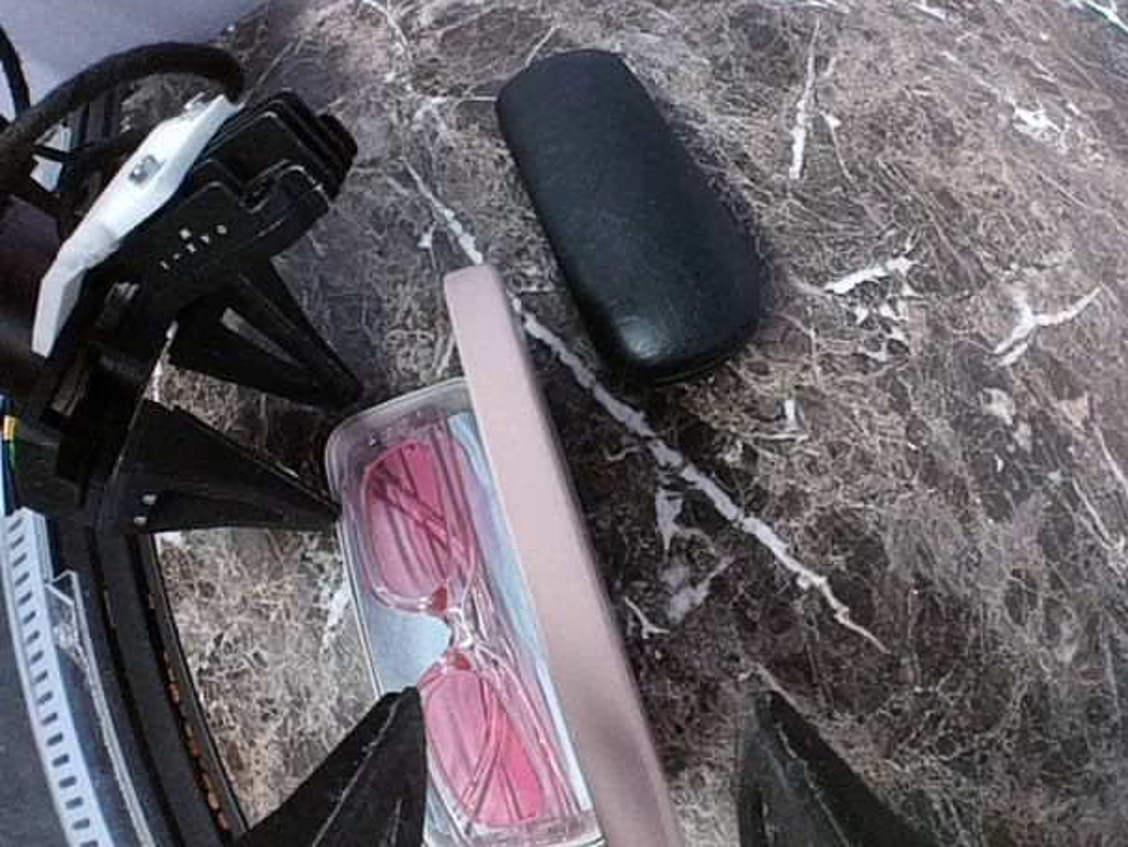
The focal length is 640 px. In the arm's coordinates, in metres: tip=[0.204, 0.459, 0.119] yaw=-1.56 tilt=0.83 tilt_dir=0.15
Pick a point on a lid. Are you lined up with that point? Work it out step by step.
Lid: pixel (581, 637)
Going straight down, the gripper lands at: (601, 707)
Error right in the picture ≈ -0.004 m
Error up in the picture ≈ 0.014 m
Picture right, in the arm's axes = (cos(yaw), sin(yaw)) = (cos(-1.56), sin(-1.56)) = (0.011, -1.000)
Picture up, in the arm's axes = (-sin(yaw), cos(yaw)) = (1.000, 0.011)
Move = error right * picture right + error up * picture up = -0.004 * (0.011, -1.000) + 0.014 * (1.000, 0.011) = (0.014, 0.004) m
Goal = tip + move = (0.204, 0.459) + (0.014, 0.004) = (0.218, 0.463) m
Distance to move = sqrt(0.014^2 + 0.004^2) = 0.015 m
Lined up (within 0.02 m)? 0.015 < 0.02, so yes
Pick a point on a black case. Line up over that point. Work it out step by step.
Black case: pixel (659, 268)
Going straight down, the gripper lands at: (601, 707)
Error right in the picture ≈ 0.015 m
Error up in the picture ≈ 0.126 m
Picture right, in the arm's axes = (cos(yaw), sin(yaw)) = (cos(-1.56), sin(-1.56)) = (0.011, -1.000)
Picture up, in the arm's axes = (-sin(yaw), cos(yaw)) = (1.000, 0.011)
Move = error right * picture right + error up * picture up = 0.015 * (0.011, -1.000) + 0.126 * (1.000, 0.011) = (0.126, -0.014) m
Goal = tip + move = (0.204, 0.459) + (0.126, -0.014) = (0.330, 0.445) m
Distance to move = sqrt(0.126^2 + (-0.014)^2) = 0.127 m
Already lined up (within 0.02 m)? 0.127 >= 0.02, so no
